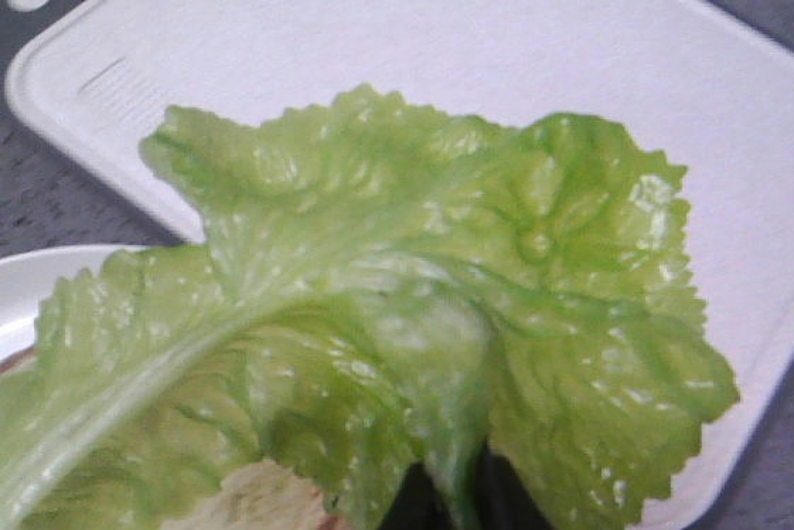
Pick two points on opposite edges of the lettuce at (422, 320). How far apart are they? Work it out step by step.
Actual span: about 12.2 cm
Edge pixels: (42, 308), (703, 330)
Apparent span = sqrt((703 - 42)^2 + (330 - 308)^2) = 661 px
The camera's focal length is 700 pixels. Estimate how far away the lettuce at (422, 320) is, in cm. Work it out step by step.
Distance from the camera = focal length * actual span / apparent span = 700 * 12.2 / 661 = 12.9 cm
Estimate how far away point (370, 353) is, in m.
0.120
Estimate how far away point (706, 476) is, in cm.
23.8
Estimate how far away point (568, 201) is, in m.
0.144
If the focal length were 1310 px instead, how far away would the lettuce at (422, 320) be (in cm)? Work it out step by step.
Distance from the camera = focal length * actual span / apparent span = 1310 * 12.2 / 661 = 24.2 cm
